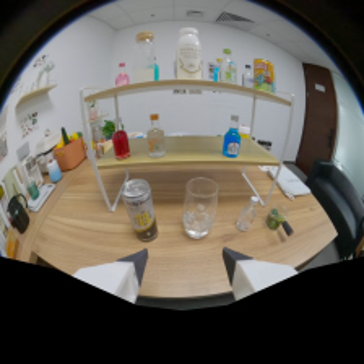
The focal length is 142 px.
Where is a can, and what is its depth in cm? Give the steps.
Pixel: (140, 210)
Edges: (128, 211), (154, 206)
Apparent size = √((154 − 128)² + (211 − 206)²) = 26 px
Physical size ≈ 5.0 cm
Distance from the camera = focal length × physical size ÷ apparent size = 142 × 5.0 ÷ 26 = 27.3 cm
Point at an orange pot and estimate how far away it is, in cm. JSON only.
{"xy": [70, 153], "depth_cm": 57.2}
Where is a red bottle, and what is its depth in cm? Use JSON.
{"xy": [121, 143], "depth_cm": 29.2}
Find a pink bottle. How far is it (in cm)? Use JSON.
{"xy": [122, 75], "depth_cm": 27.6}
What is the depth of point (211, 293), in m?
0.21
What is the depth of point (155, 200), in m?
0.43
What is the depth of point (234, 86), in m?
0.21
